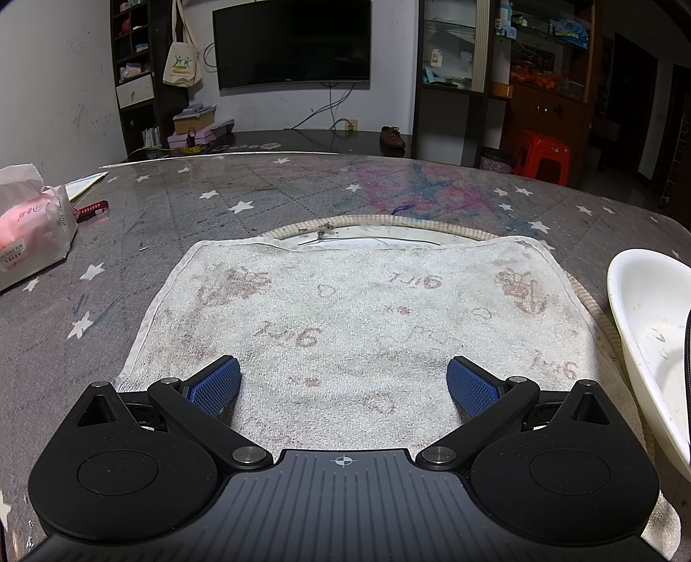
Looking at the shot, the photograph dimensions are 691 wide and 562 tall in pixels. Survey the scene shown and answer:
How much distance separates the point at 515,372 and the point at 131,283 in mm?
261

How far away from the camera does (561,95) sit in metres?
1.574

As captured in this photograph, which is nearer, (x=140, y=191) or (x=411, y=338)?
(x=411, y=338)

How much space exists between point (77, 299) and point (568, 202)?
1.767 ft

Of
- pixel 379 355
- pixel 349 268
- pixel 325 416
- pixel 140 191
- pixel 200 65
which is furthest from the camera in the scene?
pixel 200 65

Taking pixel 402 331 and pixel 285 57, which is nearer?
pixel 402 331

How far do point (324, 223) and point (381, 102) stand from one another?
1.978 meters

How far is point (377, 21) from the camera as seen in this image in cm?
151.9

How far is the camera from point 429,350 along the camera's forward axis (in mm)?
166

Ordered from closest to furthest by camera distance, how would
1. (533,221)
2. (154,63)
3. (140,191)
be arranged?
1. (533,221)
2. (140,191)
3. (154,63)

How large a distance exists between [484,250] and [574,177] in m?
2.471

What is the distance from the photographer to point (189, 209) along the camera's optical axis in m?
0.294

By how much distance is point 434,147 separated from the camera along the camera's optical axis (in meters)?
1.913

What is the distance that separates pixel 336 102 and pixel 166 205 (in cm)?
196.4

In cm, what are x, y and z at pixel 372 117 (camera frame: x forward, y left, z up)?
(194.2, -19.1, 109.2)

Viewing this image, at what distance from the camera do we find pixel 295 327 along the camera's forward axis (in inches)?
7.03

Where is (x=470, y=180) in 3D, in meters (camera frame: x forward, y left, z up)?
(0.362, -0.157, 0.125)

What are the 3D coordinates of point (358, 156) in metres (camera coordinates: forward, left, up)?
(0.417, -0.020, 0.172)

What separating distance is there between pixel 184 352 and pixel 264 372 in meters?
0.049

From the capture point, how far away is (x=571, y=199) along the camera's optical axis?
35.2cm

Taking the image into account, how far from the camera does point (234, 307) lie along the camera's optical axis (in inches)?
7.45

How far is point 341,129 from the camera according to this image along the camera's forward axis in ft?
6.636

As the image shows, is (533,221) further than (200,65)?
No
